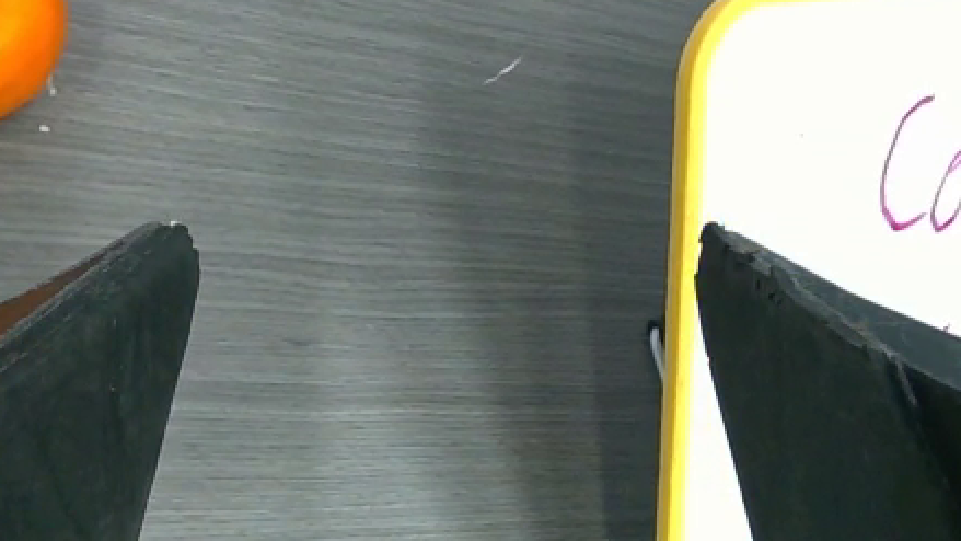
### Teleop check — nudging the hand 3 inches forward, would it still be short of the board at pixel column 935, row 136? Answer yes or no.
Yes

### Which way, and how far, should the hand shift sideways to be centered on the board? Roughly is fine.
6 inches to the right

